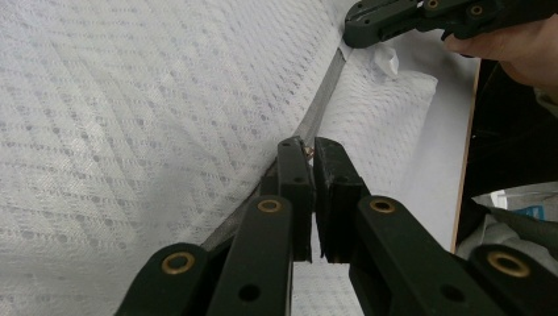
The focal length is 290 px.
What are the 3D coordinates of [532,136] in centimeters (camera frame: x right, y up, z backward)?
(31.1, 2.7, -34.8)

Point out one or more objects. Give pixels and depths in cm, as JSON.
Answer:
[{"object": "zipper", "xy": [323, 107], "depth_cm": 16.7}]

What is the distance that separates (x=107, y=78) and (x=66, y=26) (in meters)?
0.02

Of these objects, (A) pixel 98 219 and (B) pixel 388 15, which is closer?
(A) pixel 98 219

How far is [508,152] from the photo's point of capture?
376 millimetres

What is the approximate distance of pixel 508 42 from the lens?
0.576ft

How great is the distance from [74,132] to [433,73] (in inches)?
10.10

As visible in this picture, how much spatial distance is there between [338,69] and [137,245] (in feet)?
0.48

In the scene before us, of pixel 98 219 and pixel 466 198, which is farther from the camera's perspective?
pixel 466 198

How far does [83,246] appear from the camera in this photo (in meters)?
0.09

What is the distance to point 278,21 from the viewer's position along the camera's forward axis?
0.16 metres

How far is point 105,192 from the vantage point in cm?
9.9

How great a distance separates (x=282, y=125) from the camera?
0.15 m

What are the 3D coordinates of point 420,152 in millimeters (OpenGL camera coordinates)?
(103, 4, -207)

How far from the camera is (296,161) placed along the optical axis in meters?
0.09

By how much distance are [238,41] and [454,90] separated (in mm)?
211

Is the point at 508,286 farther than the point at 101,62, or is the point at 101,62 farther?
the point at 101,62

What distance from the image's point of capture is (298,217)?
7.9cm
